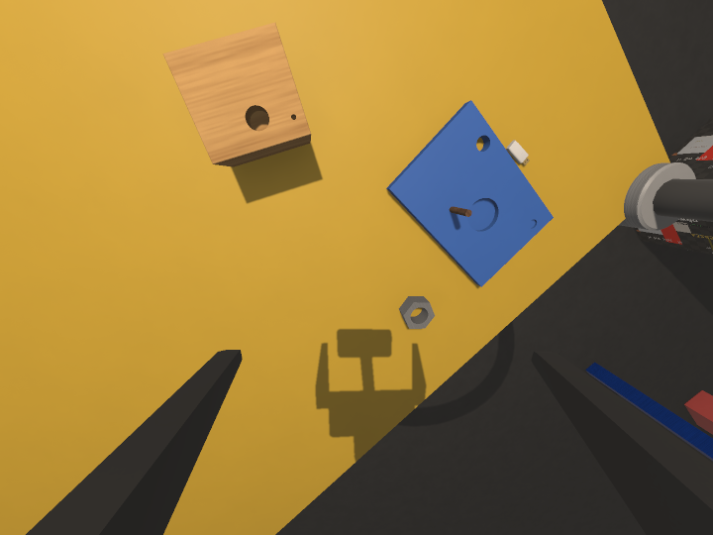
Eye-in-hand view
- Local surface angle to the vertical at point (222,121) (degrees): 90°
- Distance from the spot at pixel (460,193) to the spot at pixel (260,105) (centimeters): 23.3 centimetres
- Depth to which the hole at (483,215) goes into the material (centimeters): 0.7 centimetres
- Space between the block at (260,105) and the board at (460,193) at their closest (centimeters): 9.8 centimetres
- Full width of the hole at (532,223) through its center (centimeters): 1.2 centimetres
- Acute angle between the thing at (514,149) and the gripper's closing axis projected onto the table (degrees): 38°
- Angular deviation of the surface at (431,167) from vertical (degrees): 90°
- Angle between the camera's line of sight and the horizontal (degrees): 70°
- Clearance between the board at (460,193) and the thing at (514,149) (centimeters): 0.7 centimetres
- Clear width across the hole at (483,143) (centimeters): 1.7 centimetres
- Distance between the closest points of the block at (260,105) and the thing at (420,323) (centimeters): 22.5 centimetres
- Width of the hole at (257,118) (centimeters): 1.9 centimetres
